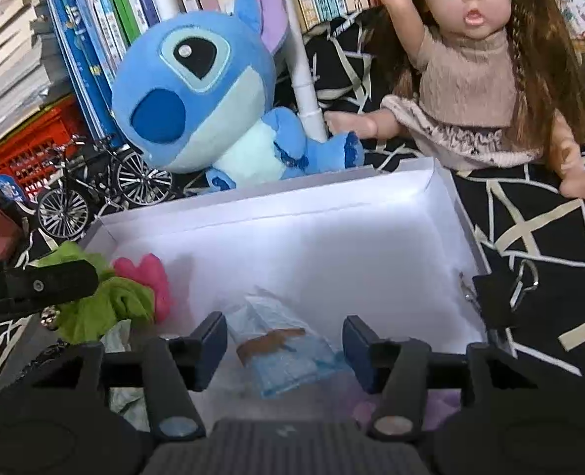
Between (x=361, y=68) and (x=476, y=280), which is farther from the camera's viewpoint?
(x=361, y=68)

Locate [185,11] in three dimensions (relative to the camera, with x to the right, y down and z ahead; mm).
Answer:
(-107, -227, 309)

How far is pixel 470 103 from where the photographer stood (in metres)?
0.255

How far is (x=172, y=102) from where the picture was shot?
23.3cm

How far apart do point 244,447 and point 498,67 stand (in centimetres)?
29.4

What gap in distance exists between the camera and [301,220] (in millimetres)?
273

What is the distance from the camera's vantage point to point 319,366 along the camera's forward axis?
0.477 ft

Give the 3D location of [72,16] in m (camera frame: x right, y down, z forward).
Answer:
(-0.229, -0.230, 0.283)

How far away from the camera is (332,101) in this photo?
355 millimetres

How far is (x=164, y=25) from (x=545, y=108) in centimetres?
29.7

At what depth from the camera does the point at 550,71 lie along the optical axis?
206mm

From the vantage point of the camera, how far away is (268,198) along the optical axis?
27.5cm

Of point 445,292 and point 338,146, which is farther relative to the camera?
point 338,146

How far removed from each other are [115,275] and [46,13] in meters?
0.341

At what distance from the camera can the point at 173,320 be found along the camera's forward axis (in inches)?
9.13

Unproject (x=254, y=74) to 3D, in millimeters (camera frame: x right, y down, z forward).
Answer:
(-27, -117, 245)

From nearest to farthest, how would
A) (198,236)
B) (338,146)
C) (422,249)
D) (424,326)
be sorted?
(424,326)
(422,249)
(338,146)
(198,236)

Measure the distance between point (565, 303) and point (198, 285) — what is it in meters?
0.238

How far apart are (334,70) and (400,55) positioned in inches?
2.77

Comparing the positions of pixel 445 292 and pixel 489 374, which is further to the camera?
pixel 445 292

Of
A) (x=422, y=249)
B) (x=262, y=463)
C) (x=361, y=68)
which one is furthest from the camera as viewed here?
(x=361, y=68)

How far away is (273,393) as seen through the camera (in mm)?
136

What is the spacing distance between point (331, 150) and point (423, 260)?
10.6cm
